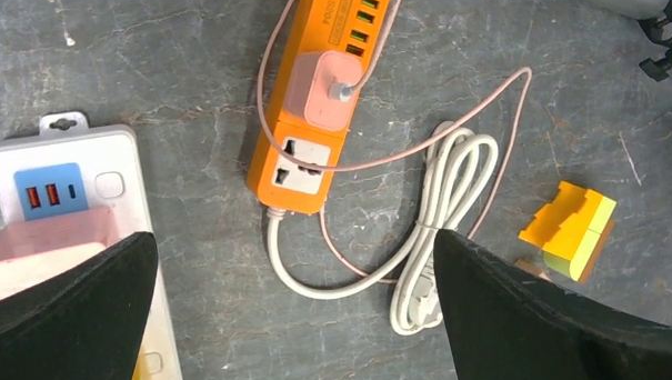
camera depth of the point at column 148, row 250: 13.6 cm
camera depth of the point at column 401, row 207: 39.3 cm
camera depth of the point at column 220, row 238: 33.9 cm
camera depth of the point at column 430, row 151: 38.2 cm
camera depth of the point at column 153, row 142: 30.3 cm
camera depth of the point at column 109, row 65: 28.1 cm
